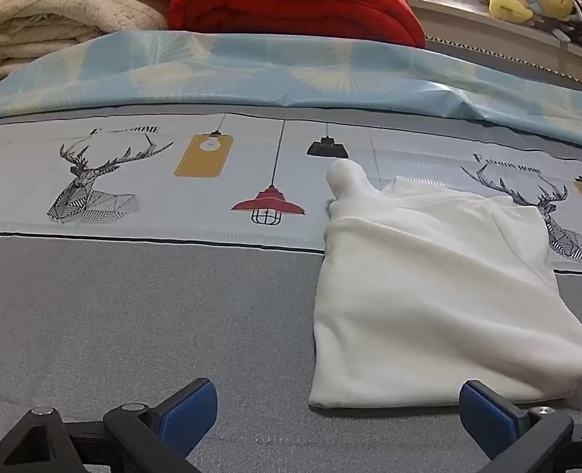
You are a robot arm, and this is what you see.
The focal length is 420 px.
Q1. Distance of the point at (x=341, y=390) from the lens, in centimetres? No need to be exact. Just the number.
A1. 27

Q2. Checking: how far is the point at (x=165, y=37) from my camera right now, in centimetres? No need to be exact. Just the number.
A2. 79

Q3. From the camera, how far is the white shirt at (x=436, y=295), in centimetres? No need to be exact. Just the number.
A3. 30

Q4. How far away does the point at (x=169, y=220) sit from the point where this was shot, in centimetres? No need to be exact. Just the number.
A4. 44

Q5. Find the depth of the point at (x=64, y=455). Use centimetres. No need to be exact. Just the number.
A5. 7

Q6. Along the viewing direction, how far away is the point at (x=534, y=378), in centimetres? No need to be exact. Just the number.
A6. 26

